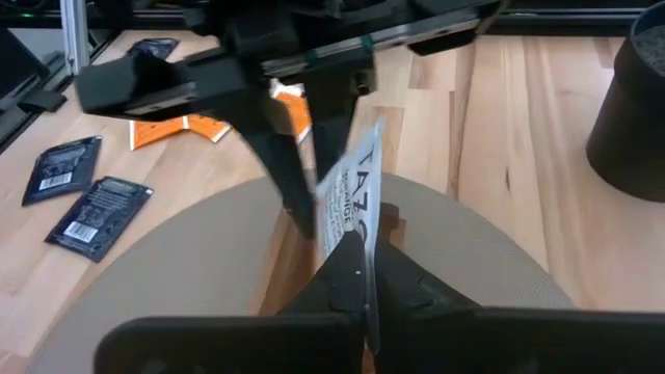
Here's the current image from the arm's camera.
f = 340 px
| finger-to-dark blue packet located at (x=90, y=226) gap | 284 mm |
